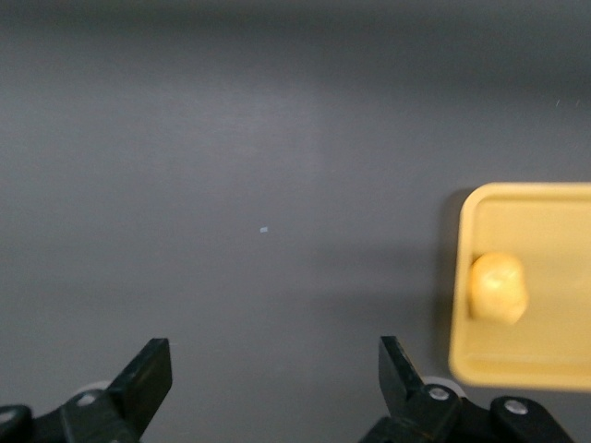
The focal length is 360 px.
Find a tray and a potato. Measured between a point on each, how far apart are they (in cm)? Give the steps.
Tray: at (535, 198), depth ≈ 44.8 cm
Potato: at (499, 288), depth ≈ 42.7 cm
Difference in the image plane ≈ 12.4 cm
Depth difference = 44.8 − 42.7 = 2.1 cm
Distance = √(difference in the image plane² + depth difference²) = √(12.4² + 2.1²) = 12.6 cm
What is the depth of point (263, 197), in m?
0.483
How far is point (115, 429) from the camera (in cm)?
8.5
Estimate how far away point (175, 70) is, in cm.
46.8
